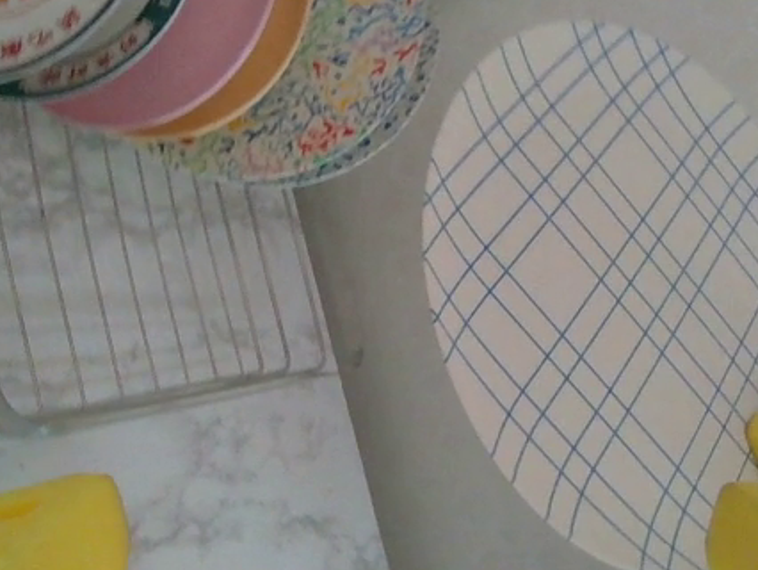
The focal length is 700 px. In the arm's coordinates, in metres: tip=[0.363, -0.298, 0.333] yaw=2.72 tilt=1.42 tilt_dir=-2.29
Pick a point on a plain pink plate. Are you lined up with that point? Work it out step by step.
Plain pink plate: at (209, 24)
Spot straight below the gripper: left of the picture
Offset right in the picture ≈ 0.029 m
Offset up in the picture ≈ 0.328 m
Picture right, in the arm's axes = (cos(yaw), sin(yaw)) = (cos(2.72), sin(2.72)) = (-0.912, 0.409)
Picture up, in the arm's axes = (-sin(yaw), cos(yaw)) = (-0.409, -0.912)
Move = offset right · picture right + offset up · picture up = 0.029 · (-0.912, 0.409) + 0.328 · (-0.409, -0.912) = (-0.161, -0.287) m
Goal = tip + move = (0.363, -0.298) + (-0.161, -0.287) = (0.202, -0.585) m
Distance to move = √((-0.161)² + (-0.287)²) = 0.329 m
Lined up (within 0.02 m)? 0.329 ≥ 0.02, so no
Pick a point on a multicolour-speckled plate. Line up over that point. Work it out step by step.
Multicolour-speckled plate: at (351, 72)
Spot straight below the gripper: left of the picture
Offset right in the picture ≈ 0.130 m
Offset up in the picture ≈ 0.409 m
Picture right, in the arm's axes = (cos(yaw), sin(yaw)) = (cos(2.72), sin(2.72)) = (-0.912, 0.409)
Picture up, in the arm's axes = (-sin(yaw), cos(yaw)) = (-0.409, -0.912)
Move = offset right · picture right + offset up · picture up = 0.130 · (-0.912, 0.409) + 0.409 · (-0.409, -0.912) = (-0.286, -0.320) m
Goal = tip + move = (0.363, -0.298) + (-0.286, -0.320) = (0.077, -0.618) m
Distance to move = √((-0.286)² + (-0.320)²) = 0.429 m
Lined up before moving (within 0.02 m)? 0.429 ≥ 0.02, so no
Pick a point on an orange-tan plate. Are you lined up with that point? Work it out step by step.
Orange-tan plate: at (283, 18)
Spot straight below the gripper: left of the picture
Offset right in the picture ≈ 0.057 m
Offset up in the picture ≈ 0.357 m
Picture right, in the arm's axes = (cos(yaw), sin(yaw)) = (cos(2.72), sin(2.72)) = (-0.912, 0.409)
Picture up, in the arm's axes = (-sin(yaw), cos(yaw)) = (-0.409, -0.912)
Move = offset right · picture right + offset up · picture up = 0.057 · (-0.912, 0.409) + 0.357 · (-0.409, -0.912) = (-0.198, -0.302) m
Goal = tip + move = (0.363, -0.298) + (-0.198, -0.302) = (0.165, -0.600) m
Distance to move = √((-0.198)² + (-0.302)²) = 0.361 m
Lined up (within 0.02 m)? 0.361 ≥ 0.02, so no
